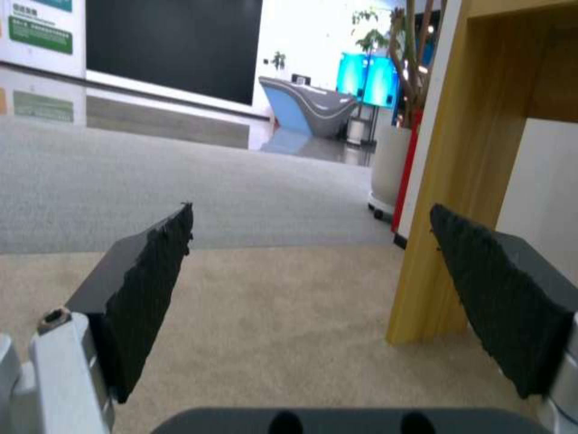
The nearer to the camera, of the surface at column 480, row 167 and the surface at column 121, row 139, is the surface at column 480, row 167.
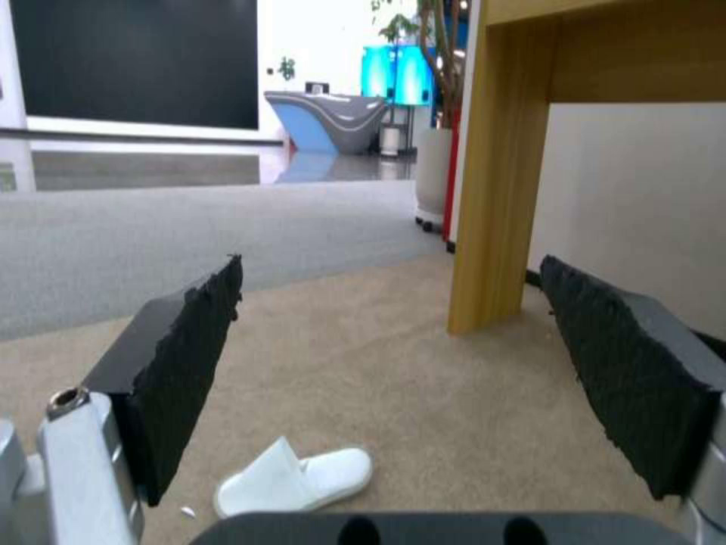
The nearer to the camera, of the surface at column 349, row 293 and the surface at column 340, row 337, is the surface at column 340, row 337.
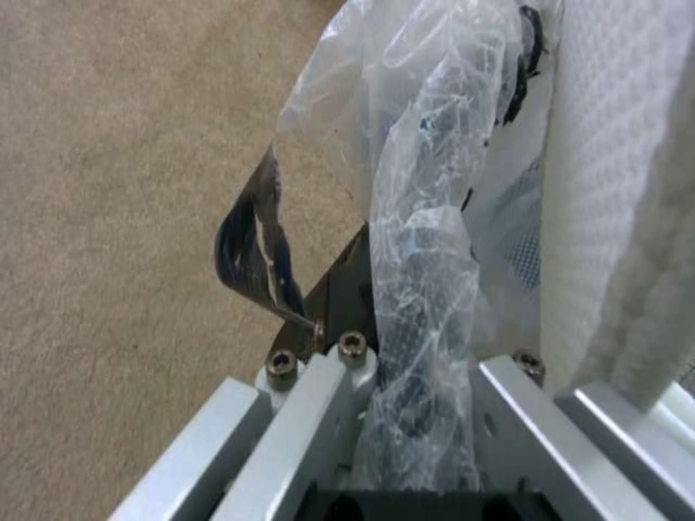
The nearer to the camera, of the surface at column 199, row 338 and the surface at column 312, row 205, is the surface at column 199, row 338.
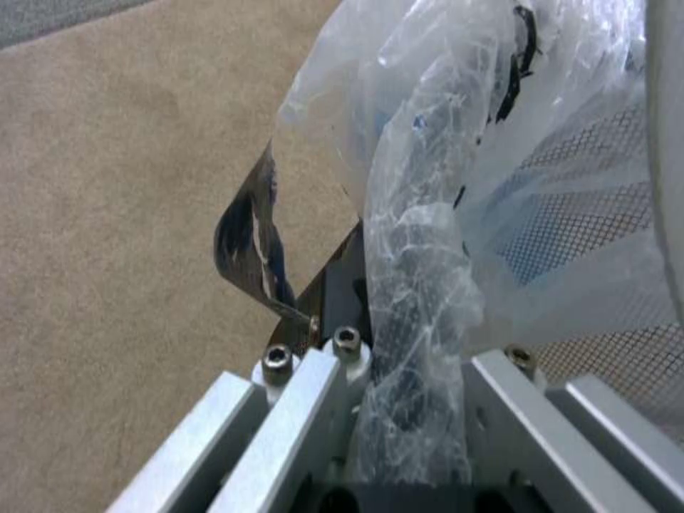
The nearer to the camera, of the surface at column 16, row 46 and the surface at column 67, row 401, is the surface at column 67, row 401.
